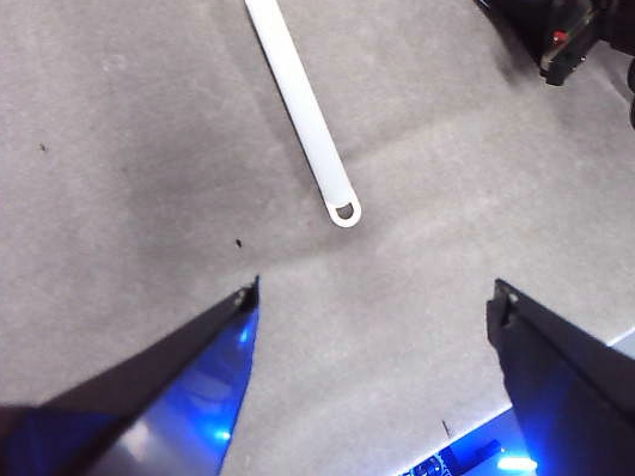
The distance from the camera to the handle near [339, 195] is 33.4 centimeters.
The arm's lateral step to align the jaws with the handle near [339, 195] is 2.3 centimeters to the left.
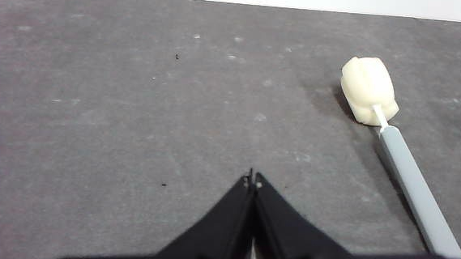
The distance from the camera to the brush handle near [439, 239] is 26.5 centimeters.
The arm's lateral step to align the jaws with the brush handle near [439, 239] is 13.4 centimeters to the right.
